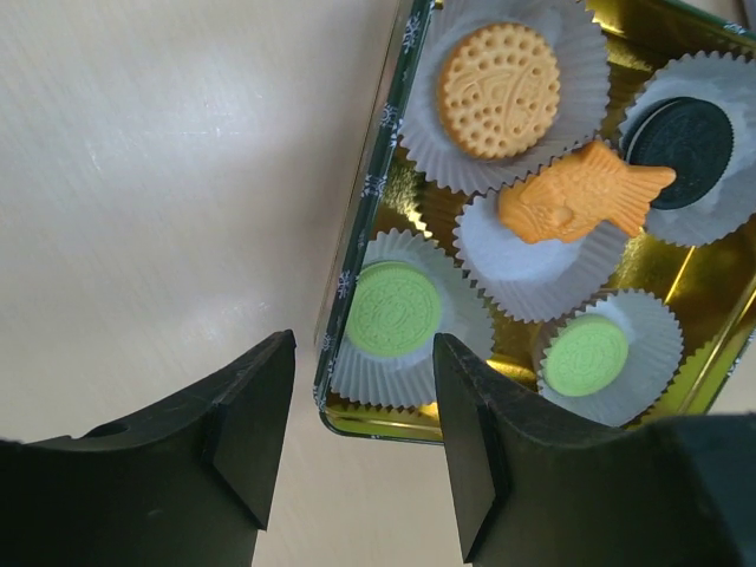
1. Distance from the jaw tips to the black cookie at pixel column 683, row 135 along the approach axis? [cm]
8.2 centimetres
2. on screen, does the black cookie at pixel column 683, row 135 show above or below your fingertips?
above
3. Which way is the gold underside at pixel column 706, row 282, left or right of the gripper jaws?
right
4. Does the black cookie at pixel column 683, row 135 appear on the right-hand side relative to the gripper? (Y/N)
Y
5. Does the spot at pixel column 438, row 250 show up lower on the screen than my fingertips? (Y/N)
N
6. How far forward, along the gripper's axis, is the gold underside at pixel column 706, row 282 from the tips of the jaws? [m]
0.059 metres
